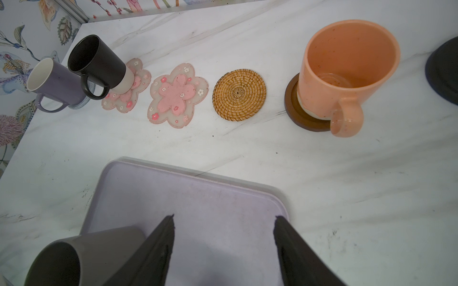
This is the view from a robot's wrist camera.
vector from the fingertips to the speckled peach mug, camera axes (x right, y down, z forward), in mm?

(173, -154, 120)

